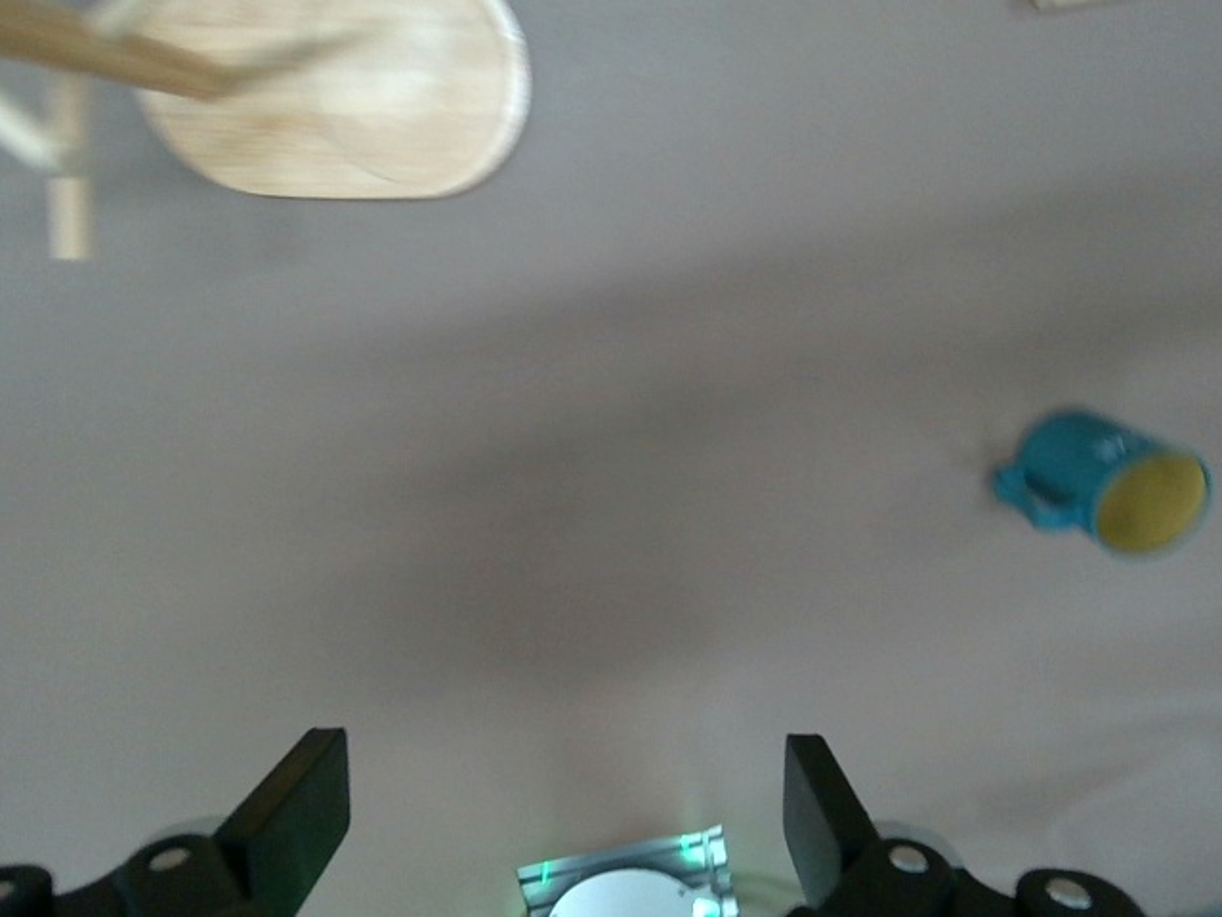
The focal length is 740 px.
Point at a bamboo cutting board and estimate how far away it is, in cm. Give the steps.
Position in the image: (358, 96)
Edge pixels: (142, 99), (527, 99)
Size in pixels = 527 - 142 = 385 px
Physical size ≈ 22.0 cm
Depth = focal length × physical size / size in pixels = 740 × 22.0 / 385 = 42.3 cm
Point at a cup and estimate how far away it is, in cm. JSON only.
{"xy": [1083, 472], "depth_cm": 49.5}
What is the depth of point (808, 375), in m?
0.525
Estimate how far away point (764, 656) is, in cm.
61.3
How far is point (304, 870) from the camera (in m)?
0.130
